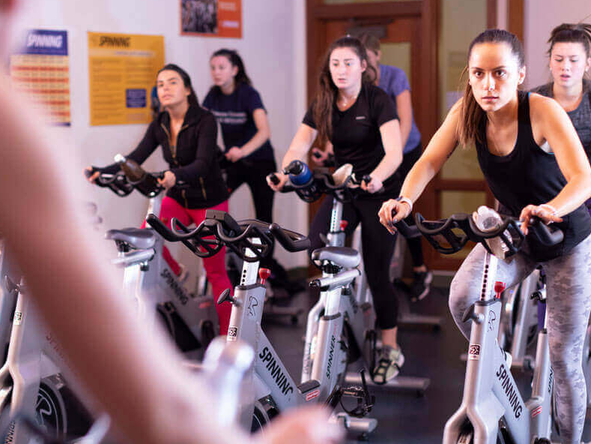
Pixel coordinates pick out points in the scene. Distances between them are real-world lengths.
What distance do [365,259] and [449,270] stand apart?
2.98m

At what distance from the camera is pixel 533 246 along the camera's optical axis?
9.85 ft

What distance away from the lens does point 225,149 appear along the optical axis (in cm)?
640

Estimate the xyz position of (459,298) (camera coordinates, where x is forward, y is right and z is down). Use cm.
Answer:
(299, 56, 26)

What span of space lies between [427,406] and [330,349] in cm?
95

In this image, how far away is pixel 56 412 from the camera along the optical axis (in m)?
3.38

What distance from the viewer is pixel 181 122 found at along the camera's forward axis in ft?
17.0

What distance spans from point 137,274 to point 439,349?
2369mm

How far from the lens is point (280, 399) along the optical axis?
327 centimetres

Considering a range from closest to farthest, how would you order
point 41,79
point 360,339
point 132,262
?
1. point 132,262
2. point 360,339
3. point 41,79

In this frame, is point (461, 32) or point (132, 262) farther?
point (461, 32)

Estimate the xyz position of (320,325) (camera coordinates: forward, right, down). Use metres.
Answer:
(3.64, 0.11, 0.43)

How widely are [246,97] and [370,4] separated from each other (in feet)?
5.69

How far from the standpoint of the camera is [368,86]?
4535 mm

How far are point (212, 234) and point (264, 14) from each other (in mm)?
4320

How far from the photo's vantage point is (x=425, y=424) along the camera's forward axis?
160 inches

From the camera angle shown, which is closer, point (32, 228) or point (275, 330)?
point (32, 228)

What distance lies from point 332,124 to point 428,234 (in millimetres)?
1879

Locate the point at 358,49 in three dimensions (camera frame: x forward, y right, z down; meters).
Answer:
(4.38, 0.32, -0.87)

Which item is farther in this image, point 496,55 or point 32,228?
point 496,55

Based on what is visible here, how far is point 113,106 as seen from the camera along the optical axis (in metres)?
5.88

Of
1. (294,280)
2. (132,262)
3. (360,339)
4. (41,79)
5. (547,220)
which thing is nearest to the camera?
(547,220)

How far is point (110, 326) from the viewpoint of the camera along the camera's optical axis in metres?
0.73
